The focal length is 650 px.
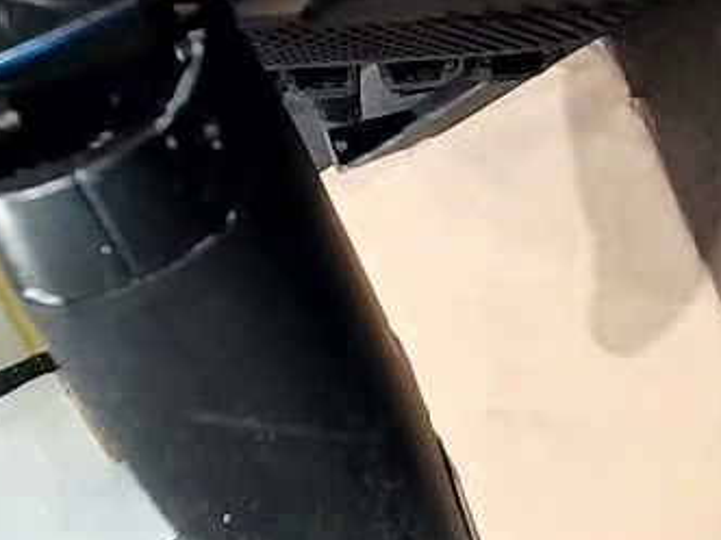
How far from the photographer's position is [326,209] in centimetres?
6.8

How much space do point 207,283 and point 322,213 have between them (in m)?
0.015

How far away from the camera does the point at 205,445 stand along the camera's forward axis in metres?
0.065

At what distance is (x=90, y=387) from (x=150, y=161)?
24 mm

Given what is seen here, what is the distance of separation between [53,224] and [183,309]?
1.3 centimetres

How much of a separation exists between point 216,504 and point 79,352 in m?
0.022

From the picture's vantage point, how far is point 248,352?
6.1cm

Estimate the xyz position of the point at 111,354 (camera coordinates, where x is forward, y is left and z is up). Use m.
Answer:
(0.060, 0.023, -0.008)

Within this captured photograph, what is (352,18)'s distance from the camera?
0.203 ft

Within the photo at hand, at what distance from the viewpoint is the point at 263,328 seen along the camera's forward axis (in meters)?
0.061

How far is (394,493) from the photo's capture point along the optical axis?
0.237 feet

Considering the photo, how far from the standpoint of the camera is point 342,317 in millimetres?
66

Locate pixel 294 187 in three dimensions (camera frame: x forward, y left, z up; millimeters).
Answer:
(63, 6, 8)

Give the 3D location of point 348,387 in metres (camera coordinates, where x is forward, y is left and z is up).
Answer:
(0.067, 0.001, -0.012)

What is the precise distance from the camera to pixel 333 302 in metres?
0.066

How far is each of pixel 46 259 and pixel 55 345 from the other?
0.035 ft

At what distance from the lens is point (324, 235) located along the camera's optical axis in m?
0.066
